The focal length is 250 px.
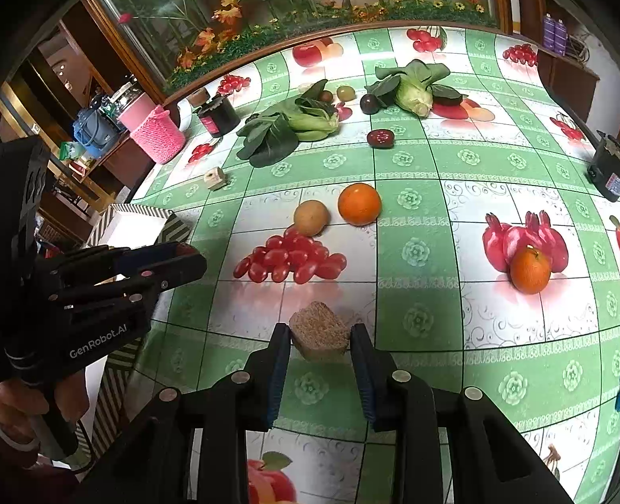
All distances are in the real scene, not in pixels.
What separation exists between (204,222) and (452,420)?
274mm

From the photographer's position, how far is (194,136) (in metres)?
0.416

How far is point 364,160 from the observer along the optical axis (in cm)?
22.4

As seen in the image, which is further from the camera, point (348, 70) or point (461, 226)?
point (348, 70)

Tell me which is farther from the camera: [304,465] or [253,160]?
[253,160]

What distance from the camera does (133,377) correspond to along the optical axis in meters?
0.188

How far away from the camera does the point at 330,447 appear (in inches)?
4.63

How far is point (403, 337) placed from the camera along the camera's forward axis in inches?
5.50

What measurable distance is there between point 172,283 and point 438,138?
27.1 centimetres

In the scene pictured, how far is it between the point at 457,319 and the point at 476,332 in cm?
1.7

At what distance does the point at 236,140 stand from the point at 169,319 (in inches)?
10.42

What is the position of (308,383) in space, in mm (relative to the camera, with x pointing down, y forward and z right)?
(85, 144, -2)

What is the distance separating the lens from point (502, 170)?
0.564 feet

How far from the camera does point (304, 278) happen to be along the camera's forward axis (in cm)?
18.2

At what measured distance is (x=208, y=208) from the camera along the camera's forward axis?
0.267 meters

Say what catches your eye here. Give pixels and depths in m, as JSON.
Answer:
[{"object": "pink knitted basket", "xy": [158, 134], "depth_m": 0.348}]

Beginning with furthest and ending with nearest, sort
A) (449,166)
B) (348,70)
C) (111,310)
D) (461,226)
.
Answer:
1. (348,70)
2. (449,166)
3. (461,226)
4. (111,310)

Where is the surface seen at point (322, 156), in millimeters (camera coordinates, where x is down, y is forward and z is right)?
(-100, 244, 13)
